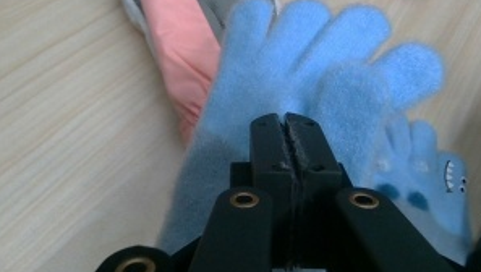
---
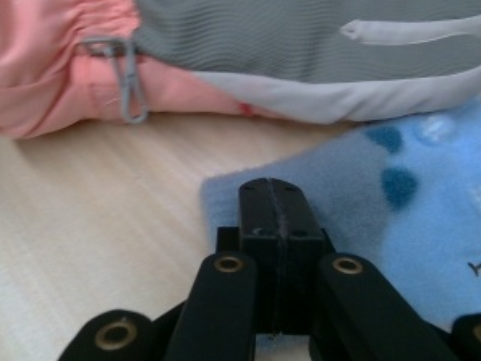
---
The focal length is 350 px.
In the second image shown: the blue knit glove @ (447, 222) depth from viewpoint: 10 centimeters
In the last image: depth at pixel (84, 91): 12 centimeters
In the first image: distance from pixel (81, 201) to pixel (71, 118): 5 centimeters
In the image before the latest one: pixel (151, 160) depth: 21 centimeters
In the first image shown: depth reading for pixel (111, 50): 24 centimeters
